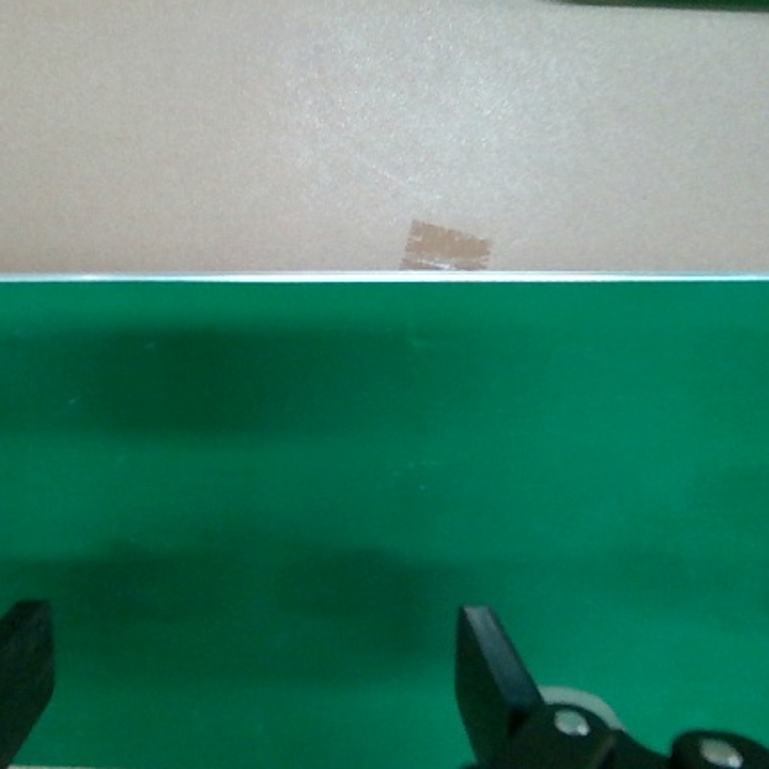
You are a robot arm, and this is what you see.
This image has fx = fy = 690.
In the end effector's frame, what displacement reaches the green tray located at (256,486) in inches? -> left by 0.1 inches / up by 1.0 inches / forward by 1.1 inches
